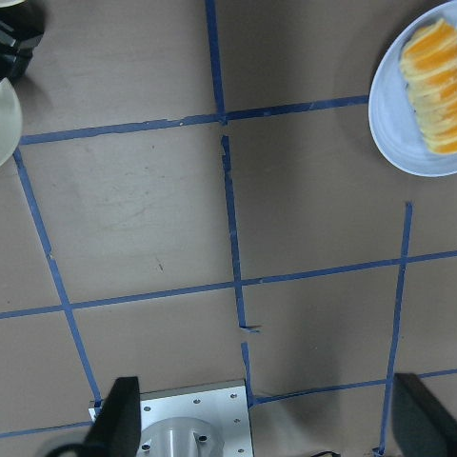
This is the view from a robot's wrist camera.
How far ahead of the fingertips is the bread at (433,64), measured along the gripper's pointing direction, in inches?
I'd say 13 inches.
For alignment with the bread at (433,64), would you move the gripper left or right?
Right, I think.
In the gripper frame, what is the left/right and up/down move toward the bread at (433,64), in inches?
It's 8 inches to the right and 8 inches up in the gripper's frame.
